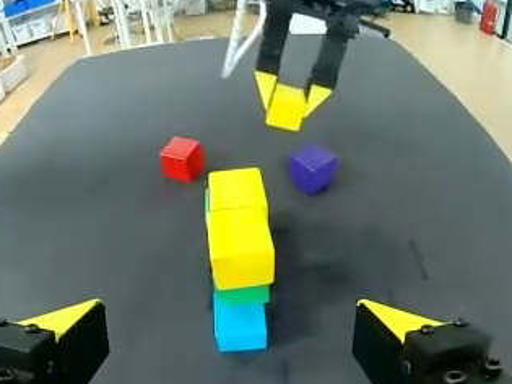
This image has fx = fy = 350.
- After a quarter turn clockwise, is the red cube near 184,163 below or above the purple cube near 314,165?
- Above.
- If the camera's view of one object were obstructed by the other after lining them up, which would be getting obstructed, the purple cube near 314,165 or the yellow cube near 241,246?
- The purple cube.
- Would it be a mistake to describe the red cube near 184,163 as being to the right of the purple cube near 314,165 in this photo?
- Yes.
